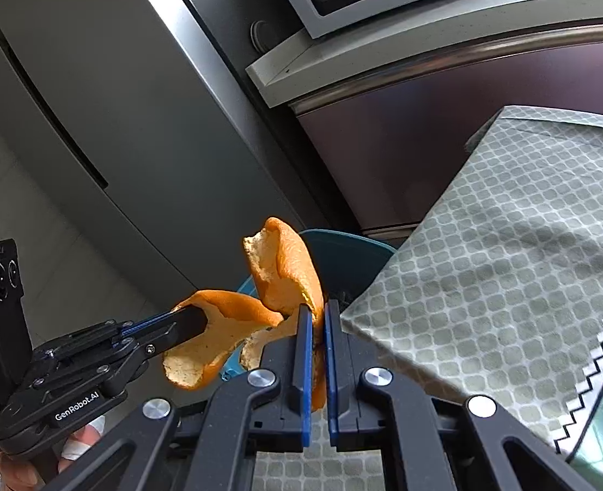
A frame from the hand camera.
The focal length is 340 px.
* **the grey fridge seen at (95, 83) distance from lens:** 51 centimeters.
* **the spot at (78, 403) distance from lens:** 11 centimeters.
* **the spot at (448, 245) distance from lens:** 22 centimeters.
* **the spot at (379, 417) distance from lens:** 7 centimeters.
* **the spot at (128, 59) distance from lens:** 45 centimeters.
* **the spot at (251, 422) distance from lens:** 7 centimeters.
